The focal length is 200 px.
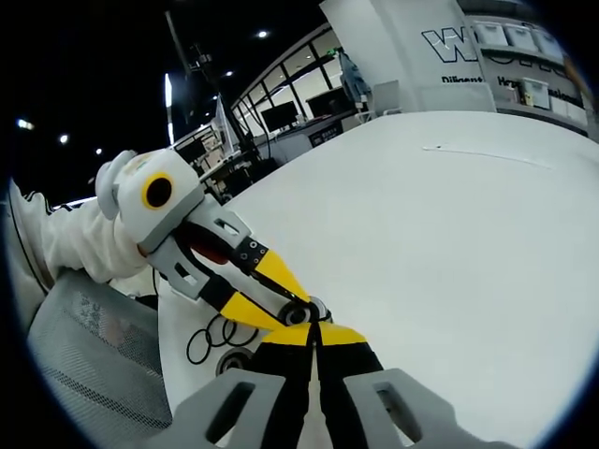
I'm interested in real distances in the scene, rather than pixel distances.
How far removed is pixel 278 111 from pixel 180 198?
9.188 feet

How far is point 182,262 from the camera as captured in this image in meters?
0.132

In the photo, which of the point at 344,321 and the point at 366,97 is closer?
the point at 344,321

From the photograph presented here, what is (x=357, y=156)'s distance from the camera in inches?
17.15

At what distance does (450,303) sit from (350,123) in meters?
2.441

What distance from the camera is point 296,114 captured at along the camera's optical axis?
99.88 inches

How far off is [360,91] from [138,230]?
8.240 ft

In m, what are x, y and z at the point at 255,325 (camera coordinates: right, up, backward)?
(-0.036, -0.066, -0.121)

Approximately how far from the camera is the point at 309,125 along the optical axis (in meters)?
2.012

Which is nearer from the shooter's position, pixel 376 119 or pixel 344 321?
pixel 344 321

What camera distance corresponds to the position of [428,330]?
101 millimetres

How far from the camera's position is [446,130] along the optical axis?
39.2 centimetres

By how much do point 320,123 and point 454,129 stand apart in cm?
187.4

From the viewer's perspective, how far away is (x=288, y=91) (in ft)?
12.456

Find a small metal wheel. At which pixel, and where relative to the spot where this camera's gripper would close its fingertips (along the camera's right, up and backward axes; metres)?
(300, 315), offset (-0.010, 0.000, -0.007)

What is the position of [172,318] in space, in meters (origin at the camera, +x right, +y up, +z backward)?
(-0.195, -0.128, -0.214)

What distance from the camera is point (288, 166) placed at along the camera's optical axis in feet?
2.047

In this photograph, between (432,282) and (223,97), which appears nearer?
(432,282)
